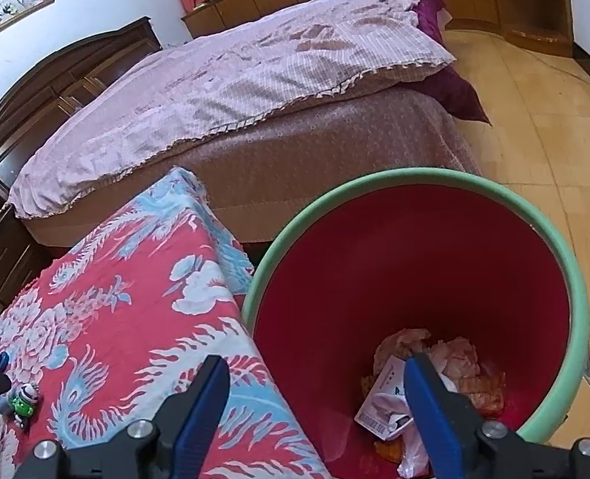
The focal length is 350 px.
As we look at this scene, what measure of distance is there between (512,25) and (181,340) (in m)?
2.56

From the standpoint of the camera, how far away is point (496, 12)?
177.3cm

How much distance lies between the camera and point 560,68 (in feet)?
4.39

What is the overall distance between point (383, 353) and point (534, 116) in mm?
1303

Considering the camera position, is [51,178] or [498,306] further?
[51,178]

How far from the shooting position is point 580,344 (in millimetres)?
123

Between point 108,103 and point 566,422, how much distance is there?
7.485 ft

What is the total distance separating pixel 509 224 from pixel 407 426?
8.67 inches

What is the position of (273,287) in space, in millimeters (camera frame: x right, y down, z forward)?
(-18, 39, 286)

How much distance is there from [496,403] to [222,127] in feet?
2.33

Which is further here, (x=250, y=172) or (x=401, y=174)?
(x=250, y=172)

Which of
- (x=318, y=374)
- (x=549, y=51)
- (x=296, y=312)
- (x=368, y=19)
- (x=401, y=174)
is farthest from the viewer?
(x=549, y=51)

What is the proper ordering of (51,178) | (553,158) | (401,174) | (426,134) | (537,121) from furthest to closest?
(51,178) > (537,121) > (553,158) > (426,134) > (401,174)

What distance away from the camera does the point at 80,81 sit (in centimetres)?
193.7

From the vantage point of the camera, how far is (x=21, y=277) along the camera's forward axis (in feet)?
4.59

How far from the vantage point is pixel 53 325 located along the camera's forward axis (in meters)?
0.30

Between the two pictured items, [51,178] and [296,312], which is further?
[51,178]

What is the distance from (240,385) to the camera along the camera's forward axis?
0.564ft

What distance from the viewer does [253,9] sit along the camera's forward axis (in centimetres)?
261.8

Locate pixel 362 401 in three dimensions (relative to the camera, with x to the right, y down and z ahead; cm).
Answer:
(7.8, 18.9, 37.6)

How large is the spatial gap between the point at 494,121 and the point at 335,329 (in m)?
1.24

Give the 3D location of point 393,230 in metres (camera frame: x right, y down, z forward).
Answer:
(0.085, -0.009, 0.297)

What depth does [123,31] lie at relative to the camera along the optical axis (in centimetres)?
222.8
